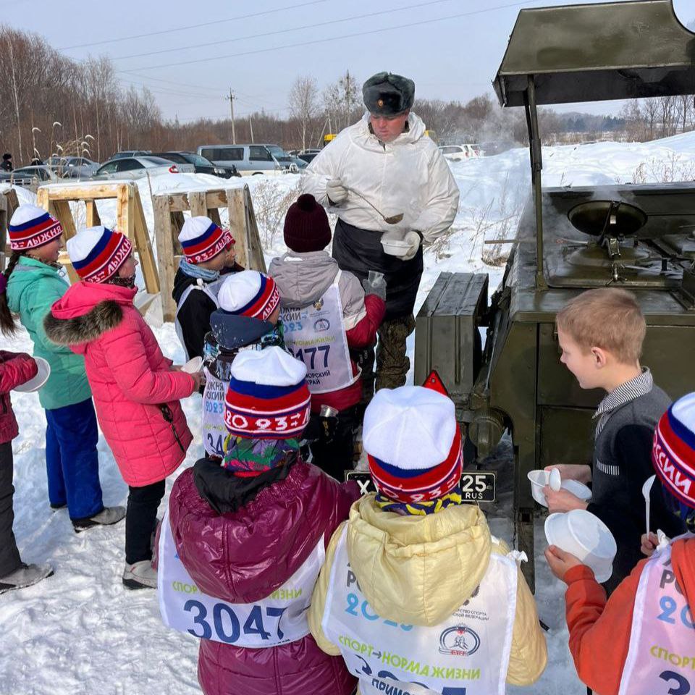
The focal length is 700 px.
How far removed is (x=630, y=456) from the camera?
2.00 meters

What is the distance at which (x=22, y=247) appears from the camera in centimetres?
359

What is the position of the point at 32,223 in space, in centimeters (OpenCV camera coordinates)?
(-160, -63, 356)

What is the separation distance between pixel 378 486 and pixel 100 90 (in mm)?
48862

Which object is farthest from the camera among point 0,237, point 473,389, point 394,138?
point 0,237

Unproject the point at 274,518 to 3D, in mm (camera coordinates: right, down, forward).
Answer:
(-186, 437, 1786)

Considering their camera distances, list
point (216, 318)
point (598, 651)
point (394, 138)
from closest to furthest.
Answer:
point (598, 651)
point (216, 318)
point (394, 138)

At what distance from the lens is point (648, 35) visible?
9.34 ft

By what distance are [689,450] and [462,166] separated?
570 inches

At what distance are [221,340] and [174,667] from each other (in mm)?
1335

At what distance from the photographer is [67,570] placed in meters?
3.48

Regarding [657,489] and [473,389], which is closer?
[657,489]

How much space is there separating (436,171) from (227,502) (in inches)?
114

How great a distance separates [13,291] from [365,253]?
1.96 metres

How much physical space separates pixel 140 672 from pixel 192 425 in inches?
98.3

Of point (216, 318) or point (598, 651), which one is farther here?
point (216, 318)

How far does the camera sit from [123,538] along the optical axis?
3756 millimetres

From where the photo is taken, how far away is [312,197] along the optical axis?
335 centimetres

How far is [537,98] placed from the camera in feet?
13.8

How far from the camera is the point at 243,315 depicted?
2713 millimetres

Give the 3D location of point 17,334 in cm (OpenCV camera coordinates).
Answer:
(-324, -12, 687)

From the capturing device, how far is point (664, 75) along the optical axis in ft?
12.9

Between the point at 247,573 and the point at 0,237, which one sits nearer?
the point at 247,573
